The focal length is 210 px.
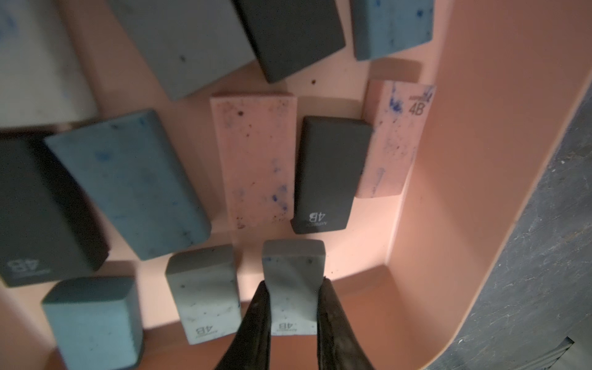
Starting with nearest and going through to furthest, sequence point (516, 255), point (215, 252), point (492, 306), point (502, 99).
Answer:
1. point (502, 99)
2. point (215, 252)
3. point (516, 255)
4. point (492, 306)

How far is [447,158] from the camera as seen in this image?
0.262 feet

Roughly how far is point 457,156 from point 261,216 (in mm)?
74

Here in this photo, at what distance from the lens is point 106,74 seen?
0.182 ft

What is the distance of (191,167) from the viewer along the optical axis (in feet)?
0.233

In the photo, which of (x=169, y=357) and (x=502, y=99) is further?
(x=169, y=357)

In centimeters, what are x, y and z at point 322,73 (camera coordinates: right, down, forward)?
(0.9, -3.2, 6.9)

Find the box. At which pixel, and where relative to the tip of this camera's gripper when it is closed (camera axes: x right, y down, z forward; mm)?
[480,161], offset (62, -55, -26)

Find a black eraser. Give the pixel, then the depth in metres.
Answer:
[327,173], 0.075 metres

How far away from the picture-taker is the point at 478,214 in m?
0.072

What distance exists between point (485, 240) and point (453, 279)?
0.023m

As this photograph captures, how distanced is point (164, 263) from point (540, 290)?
14.08 inches

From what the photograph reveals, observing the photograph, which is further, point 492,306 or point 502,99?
point 492,306

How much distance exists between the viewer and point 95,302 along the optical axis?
0.242 feet

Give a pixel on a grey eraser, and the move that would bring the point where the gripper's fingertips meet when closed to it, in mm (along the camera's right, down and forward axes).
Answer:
[293,259], offset (-1, -22, -19)

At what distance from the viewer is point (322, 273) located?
0.078 metres

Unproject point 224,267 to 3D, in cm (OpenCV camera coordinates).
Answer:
(-2.7, 3.3, 7.9)

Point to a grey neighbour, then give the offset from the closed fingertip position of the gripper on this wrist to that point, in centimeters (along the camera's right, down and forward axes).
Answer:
(204, 289), offset (-3.6, -0.9, -1.4)

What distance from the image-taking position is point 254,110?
0.060 meters

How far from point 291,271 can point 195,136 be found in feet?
0.184

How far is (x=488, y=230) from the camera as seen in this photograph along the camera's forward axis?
0.230 feet
